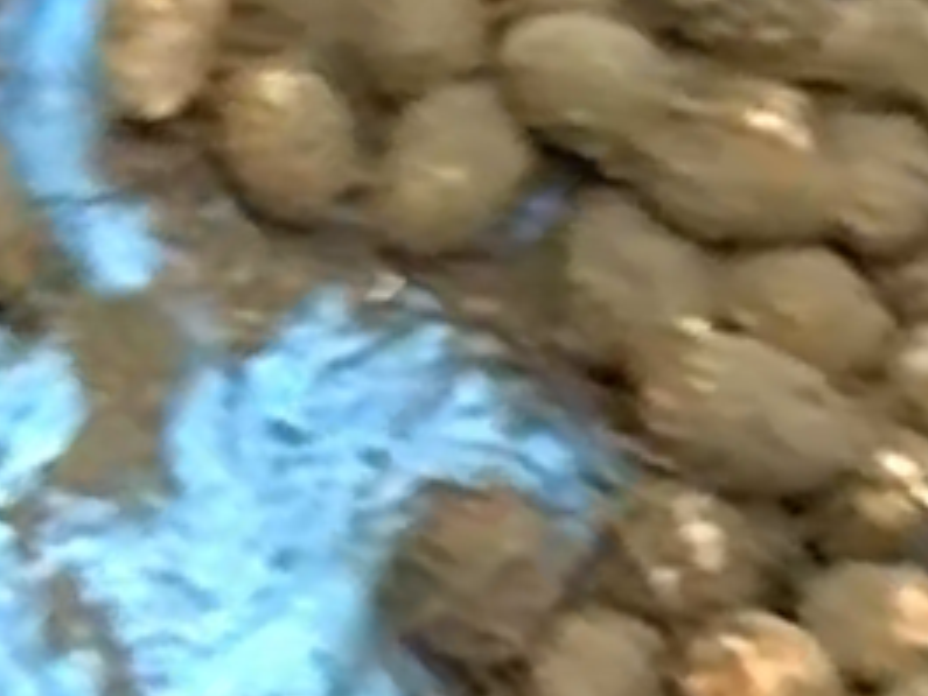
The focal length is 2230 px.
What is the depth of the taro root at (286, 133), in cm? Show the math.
Edge pixels: (286, 60), (287, 228)
True size ≈ 4.6 cm
Size in the image = √((287 − 286)² + (228 − 60)²) = 168 px
Depth = focal length × true size / size in the image = 2230 × 4.6 / 168 = 61.1 cm
